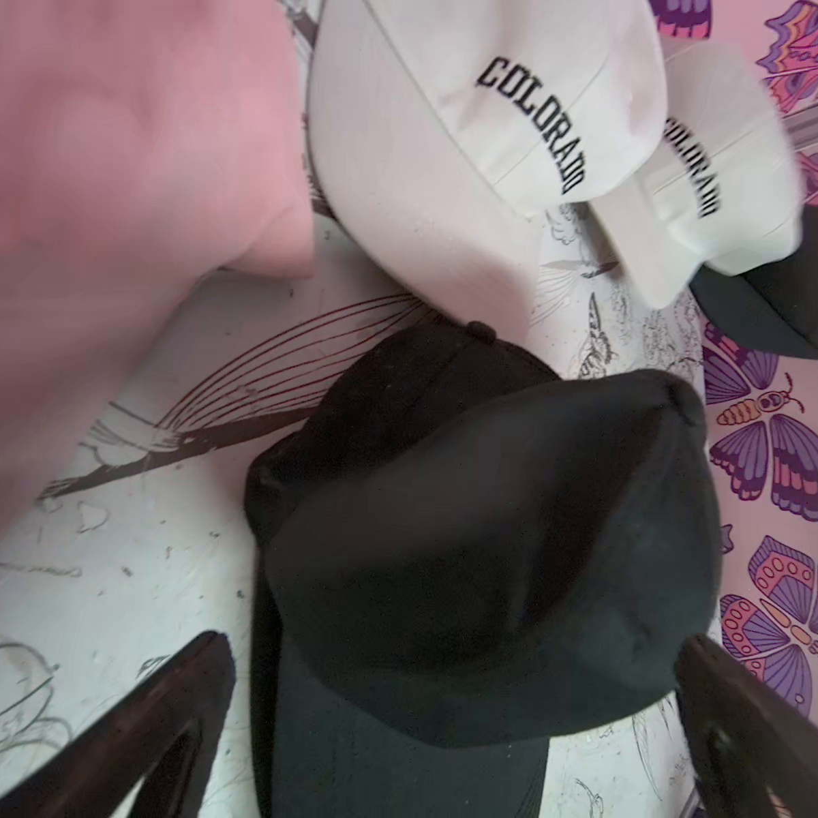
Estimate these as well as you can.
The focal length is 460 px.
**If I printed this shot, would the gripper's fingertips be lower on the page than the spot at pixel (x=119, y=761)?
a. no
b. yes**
a.

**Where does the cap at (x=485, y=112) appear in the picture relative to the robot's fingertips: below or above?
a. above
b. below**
a.

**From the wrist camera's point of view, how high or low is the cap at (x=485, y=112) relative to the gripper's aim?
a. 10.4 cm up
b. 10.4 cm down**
a.

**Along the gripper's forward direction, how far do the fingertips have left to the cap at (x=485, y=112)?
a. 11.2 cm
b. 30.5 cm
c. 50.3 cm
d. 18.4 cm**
d.

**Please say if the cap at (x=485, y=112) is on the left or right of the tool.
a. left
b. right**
b.

